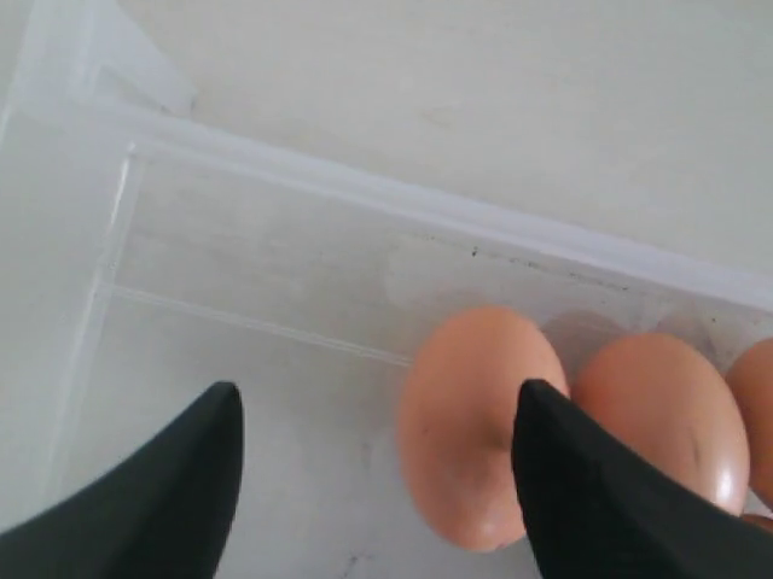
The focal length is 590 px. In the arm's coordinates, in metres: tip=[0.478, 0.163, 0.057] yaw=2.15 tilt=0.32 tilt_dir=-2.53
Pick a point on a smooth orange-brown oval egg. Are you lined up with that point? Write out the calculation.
Smooth orange-brown oval egg: at (471, 368)
Where the gripper would land: (381, 363)
Gap right in the picture ≈ 0.021 m
Gap up in the picture ≈ 0.008 m
Picture right, in the arm's axes = (cos(yaw), sin(yaw)) = (cos(2.15), sin(2.15)) = (-0.547, 0.837)
Picture up, in the arm's axes = (-sin(yaw), cos(yaw)) = (-0.837, -0.547)
Move = gap right × picture right + gap up × picture up = 0.021 × (-0.547, 0.837) + 0.008 × (-0.837, -0.547) = (-0.018, 0.013) m
Goal = tip + move = (0.478, 0.163) + (-0.018, 0.013) = (0.460, 0.176) m
Distance to move = √((-0.018)² + 0.013²) = 0.022 m
Lined up (within 0.02 m)? 0.022 ≥ 0.02, so no
